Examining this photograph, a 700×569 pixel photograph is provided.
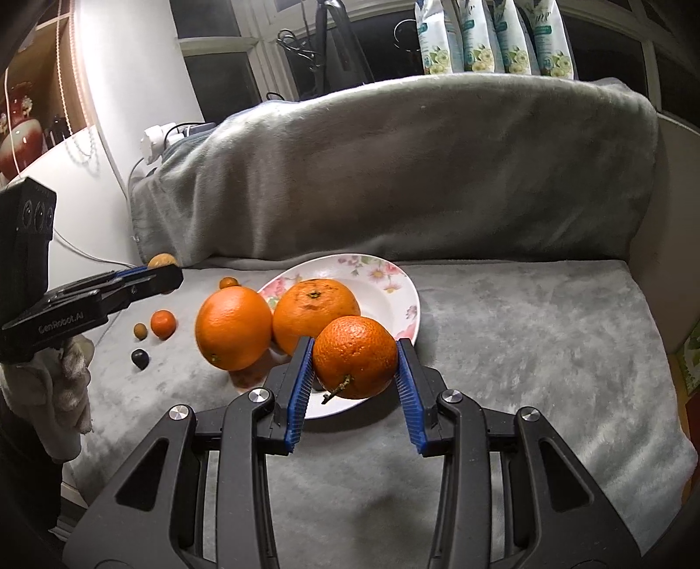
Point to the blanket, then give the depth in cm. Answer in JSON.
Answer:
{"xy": [525, 328], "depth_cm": 19.0}

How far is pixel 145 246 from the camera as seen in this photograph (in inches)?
16.61

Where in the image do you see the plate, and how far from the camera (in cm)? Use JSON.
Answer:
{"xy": [393, 285], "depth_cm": 24.2}

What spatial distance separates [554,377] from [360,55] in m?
1.720

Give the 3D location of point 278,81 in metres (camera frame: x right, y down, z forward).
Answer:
(-0.291, -0.777, 0.841)

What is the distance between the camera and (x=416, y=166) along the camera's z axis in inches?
9.26

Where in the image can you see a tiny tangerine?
[228,282]

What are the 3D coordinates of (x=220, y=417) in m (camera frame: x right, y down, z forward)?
(-0.040, 0.043, 0.067)

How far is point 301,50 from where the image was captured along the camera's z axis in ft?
0.823

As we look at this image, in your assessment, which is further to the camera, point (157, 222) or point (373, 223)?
point (157, 222)

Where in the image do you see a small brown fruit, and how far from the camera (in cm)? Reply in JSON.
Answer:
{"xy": [140, 330], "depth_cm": 31.7}

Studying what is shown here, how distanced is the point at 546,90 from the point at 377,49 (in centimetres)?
150.2

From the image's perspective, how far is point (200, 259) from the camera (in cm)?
41.8

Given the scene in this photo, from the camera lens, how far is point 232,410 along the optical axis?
2.54 inches

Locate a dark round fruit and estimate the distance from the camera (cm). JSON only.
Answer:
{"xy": [140, 358], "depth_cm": 26.8}

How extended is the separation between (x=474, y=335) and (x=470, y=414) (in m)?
0.157

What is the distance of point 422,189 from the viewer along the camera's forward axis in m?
0.250

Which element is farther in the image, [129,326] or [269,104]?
[129,326]

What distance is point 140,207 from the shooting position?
40.3cm

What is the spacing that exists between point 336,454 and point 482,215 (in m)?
0.248

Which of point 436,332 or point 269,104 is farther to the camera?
point 269,104

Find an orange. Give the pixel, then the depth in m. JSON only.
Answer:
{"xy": [315, 308], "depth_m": 0.196}

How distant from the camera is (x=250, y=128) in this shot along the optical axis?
259 mm
